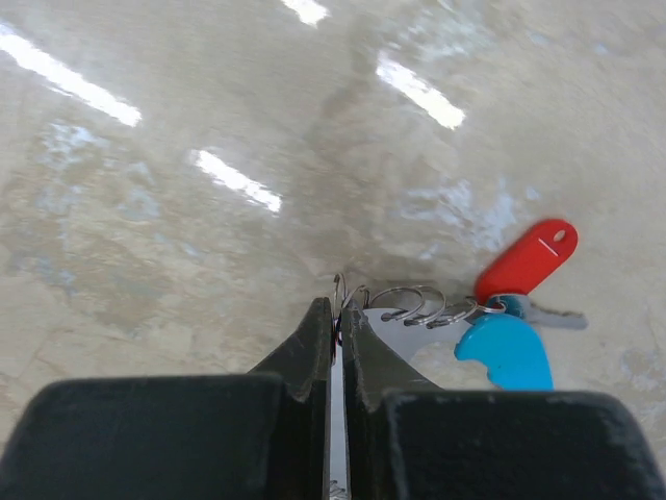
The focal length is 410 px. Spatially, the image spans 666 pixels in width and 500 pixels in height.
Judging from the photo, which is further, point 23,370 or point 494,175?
point 23,370

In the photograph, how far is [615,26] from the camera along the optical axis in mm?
136

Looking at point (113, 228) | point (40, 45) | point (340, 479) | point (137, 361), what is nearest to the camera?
point (40, 45)

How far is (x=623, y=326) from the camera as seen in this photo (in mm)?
190

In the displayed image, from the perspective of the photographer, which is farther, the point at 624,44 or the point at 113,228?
the point at 113,228

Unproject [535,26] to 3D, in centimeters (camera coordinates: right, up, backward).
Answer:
(6.5, 7.7, -13.6)

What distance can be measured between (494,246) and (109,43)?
16.1 centimetres

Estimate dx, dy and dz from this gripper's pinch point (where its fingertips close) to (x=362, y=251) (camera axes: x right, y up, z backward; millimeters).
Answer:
(10, 20, -22)

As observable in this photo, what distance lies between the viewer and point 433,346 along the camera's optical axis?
19.1 centimetres

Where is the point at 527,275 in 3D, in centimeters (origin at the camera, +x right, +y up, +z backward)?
(7.9, -0.8, -17.3)

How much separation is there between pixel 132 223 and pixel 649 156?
0.670 ft

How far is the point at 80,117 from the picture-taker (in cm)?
14.6

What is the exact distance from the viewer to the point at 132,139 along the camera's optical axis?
150mm

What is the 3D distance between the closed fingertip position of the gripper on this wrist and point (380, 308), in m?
0.028

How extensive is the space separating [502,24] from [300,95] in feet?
0.236

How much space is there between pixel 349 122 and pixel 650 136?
0.373 feet

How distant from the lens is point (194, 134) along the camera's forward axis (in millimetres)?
149

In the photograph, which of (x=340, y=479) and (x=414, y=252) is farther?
(x=340, y=479)

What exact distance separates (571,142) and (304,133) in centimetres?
10.0

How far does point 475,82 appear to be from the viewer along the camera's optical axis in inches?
5.63

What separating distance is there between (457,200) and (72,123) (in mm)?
147

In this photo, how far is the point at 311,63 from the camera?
140 mm

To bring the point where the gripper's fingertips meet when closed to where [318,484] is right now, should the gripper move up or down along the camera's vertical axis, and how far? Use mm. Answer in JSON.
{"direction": "down", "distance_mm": 21}

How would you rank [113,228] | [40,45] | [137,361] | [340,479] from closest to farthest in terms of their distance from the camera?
[40,45] < [113,228] < [137,361] < [340,479]

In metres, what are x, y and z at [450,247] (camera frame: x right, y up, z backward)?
(0.045, 0.004, -0.171)

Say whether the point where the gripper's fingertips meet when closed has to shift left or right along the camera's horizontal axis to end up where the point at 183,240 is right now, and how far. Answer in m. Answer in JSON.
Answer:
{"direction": "left", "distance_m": 0.063}

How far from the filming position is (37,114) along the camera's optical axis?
5.72 inches
